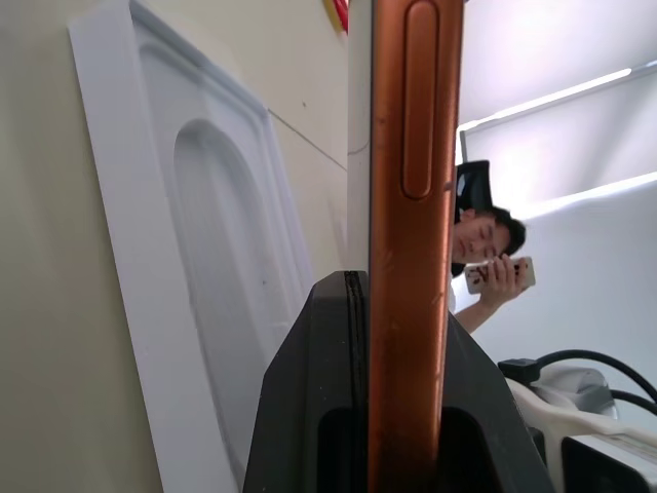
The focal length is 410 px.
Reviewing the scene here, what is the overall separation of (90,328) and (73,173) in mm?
44

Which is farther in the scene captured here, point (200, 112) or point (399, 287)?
point (200, 112)

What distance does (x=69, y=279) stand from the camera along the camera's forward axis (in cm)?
10.4

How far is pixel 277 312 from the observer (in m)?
0.206

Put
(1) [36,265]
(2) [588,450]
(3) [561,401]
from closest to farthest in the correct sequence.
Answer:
1. (1) [36,265]
2. (2) [588,450]
3. (3) [561,401]

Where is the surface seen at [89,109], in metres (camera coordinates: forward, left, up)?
(0.121, 0.072, 0.042)

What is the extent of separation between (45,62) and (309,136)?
251 millimetres

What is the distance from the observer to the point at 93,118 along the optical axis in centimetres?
12.1

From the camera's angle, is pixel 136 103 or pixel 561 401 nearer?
pixel 136 103

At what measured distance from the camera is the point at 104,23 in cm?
12.6

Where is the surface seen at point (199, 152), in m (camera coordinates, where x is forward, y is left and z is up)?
(0.171, 0.054, 0.040)

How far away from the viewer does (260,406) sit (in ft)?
0.202

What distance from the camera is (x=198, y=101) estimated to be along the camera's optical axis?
175 millimetres

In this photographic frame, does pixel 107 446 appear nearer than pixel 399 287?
No

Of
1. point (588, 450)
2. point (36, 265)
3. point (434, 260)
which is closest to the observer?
point (434, 260)

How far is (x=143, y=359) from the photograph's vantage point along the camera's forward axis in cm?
11.1

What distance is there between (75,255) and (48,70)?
0.055m

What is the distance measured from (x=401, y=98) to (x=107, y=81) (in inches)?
4.30

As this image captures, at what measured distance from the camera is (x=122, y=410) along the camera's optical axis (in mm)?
107

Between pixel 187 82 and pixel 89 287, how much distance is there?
0.324 feet

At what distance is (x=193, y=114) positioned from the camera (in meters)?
0.168

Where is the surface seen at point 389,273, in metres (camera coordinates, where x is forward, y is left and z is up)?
(0.056, -0.008, -0.004)

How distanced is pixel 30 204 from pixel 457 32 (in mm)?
103
